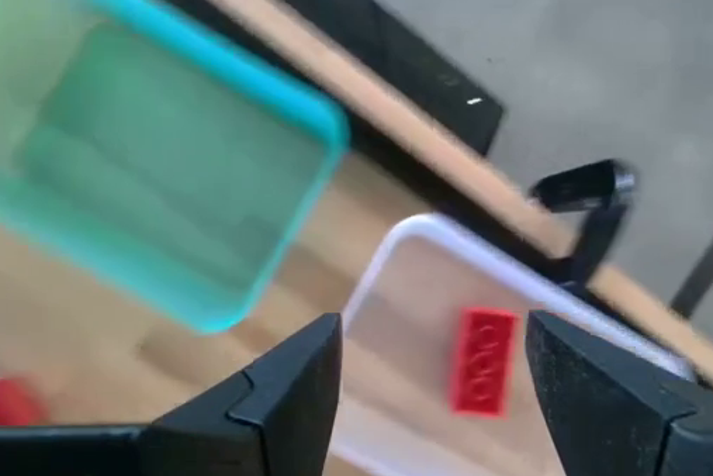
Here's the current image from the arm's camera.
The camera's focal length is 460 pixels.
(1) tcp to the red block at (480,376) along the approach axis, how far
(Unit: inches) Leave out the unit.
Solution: 6.0
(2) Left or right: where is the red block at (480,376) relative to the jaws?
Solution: right
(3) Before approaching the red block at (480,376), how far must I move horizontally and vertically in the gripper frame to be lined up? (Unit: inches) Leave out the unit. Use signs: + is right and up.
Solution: [1.7, -4.8]
